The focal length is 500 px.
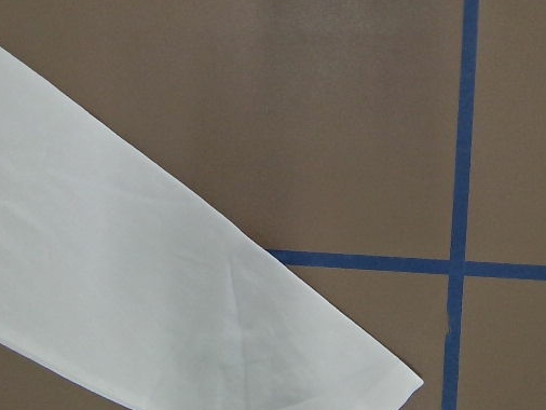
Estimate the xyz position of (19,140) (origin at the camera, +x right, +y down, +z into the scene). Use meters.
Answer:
(-0.186, -0.047, 0.368)

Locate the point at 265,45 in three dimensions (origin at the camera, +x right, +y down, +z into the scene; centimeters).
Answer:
(-0.5, -11.2, 35.7)

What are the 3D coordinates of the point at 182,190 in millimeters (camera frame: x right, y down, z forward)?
(-64, -10, 356)

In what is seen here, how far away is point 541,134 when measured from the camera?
339 mm

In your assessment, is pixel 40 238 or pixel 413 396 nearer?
pixel 413 396

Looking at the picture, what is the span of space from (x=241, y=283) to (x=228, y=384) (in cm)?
7.2

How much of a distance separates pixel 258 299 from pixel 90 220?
13.5 cm

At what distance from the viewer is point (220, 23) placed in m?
0.36

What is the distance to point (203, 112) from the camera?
358mm

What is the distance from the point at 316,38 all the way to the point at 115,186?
0.581 ft

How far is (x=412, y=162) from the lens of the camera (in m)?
0.34

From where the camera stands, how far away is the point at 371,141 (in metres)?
0.35

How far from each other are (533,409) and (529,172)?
0.16m

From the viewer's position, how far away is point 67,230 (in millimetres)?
361

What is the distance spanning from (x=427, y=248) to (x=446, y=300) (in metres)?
0.04

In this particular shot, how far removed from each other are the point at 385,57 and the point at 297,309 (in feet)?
0.61

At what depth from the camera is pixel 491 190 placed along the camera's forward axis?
0.34 meters

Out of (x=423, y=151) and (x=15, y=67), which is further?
(x=15, y=67)

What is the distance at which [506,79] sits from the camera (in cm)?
34.2

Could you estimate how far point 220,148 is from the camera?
14.02 inches
